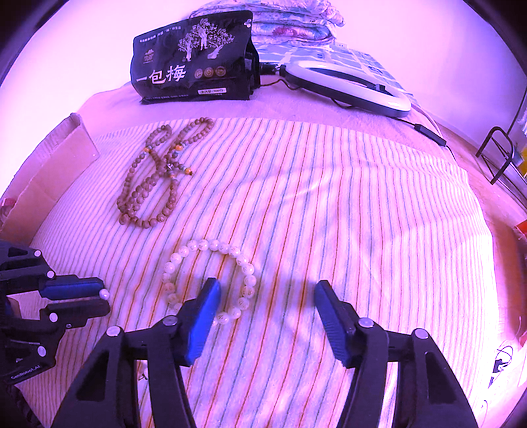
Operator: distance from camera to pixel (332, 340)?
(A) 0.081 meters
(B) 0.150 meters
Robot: (A)
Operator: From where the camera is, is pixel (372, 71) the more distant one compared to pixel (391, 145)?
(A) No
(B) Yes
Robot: (B)
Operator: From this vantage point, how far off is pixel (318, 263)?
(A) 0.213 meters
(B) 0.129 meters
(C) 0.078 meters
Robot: (B)
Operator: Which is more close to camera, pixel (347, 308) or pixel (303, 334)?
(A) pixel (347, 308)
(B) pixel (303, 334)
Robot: (A)
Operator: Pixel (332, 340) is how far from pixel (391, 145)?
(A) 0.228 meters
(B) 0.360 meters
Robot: (A)
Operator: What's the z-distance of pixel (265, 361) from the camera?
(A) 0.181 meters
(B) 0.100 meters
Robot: (B)
